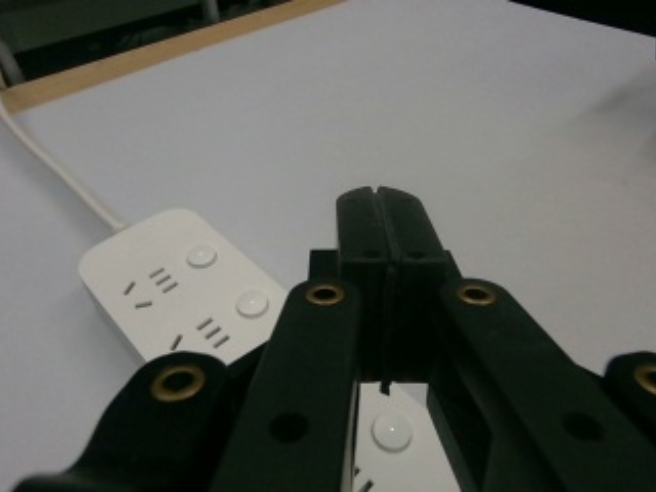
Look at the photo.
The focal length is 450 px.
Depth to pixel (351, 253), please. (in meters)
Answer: 0.088 m.
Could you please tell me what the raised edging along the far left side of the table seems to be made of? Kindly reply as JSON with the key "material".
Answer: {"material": "wood"}
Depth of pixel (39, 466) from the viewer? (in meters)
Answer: 0.191 m.
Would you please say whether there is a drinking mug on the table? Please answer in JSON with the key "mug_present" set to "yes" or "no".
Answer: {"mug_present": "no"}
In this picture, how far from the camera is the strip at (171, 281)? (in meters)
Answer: 0.222 m.
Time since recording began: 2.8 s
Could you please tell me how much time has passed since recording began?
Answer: 2.8 seconds
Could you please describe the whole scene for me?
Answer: A black gripper with its fingers together reaches over a pale, mostly empty tabletop. Beneath it lies a white power strip with slotted sockets and round buttons, and its white cord runs off to the left. A light wood-coloured edge borders the far side of the table, with a dark area beyond it.
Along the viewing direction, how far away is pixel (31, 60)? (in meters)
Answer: 1.876 m.
